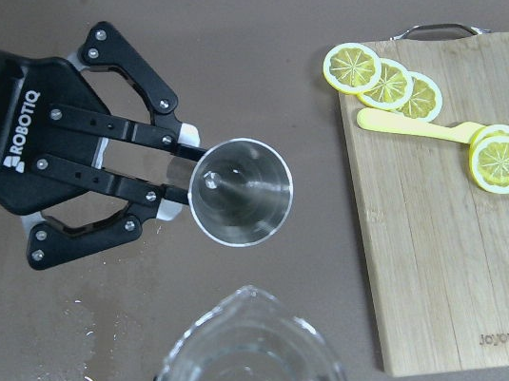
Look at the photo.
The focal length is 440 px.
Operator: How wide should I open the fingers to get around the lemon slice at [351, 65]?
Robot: About 2.3 inches
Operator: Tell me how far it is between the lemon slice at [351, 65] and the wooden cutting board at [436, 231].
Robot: About 7.3 inches
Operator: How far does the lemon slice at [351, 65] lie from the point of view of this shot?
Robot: About 18.0 inches
